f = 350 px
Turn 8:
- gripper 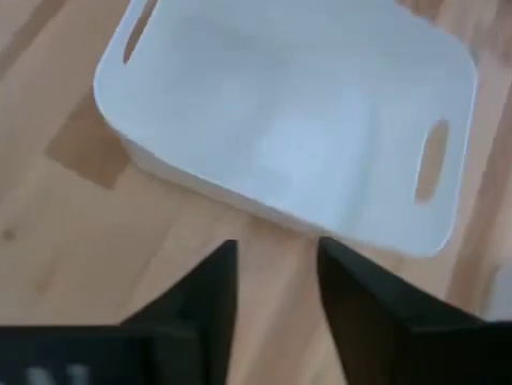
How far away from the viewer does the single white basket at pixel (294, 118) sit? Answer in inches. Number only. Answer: 10.9
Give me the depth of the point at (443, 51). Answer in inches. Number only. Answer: 13.4
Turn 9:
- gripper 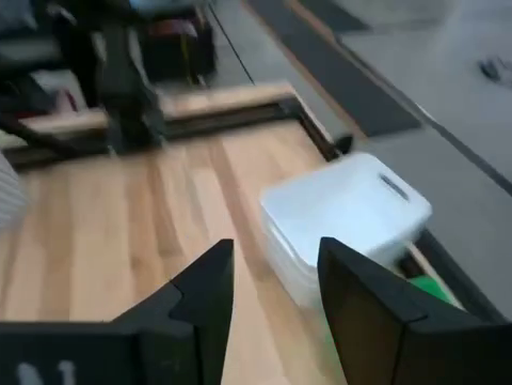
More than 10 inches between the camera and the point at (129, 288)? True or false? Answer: True
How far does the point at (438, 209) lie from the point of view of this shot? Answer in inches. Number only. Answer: 70.6
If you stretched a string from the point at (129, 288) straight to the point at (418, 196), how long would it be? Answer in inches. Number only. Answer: 18.0
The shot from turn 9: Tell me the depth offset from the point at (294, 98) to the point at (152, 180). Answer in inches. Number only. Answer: -7.7
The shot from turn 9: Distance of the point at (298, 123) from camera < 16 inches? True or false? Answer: False
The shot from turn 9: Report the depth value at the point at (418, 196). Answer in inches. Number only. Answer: 20.5
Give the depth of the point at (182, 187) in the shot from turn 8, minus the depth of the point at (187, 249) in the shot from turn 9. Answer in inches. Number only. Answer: -13.2
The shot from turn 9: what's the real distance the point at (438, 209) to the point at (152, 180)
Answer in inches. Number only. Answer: 62.4
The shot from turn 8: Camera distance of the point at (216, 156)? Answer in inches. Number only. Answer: 9.9
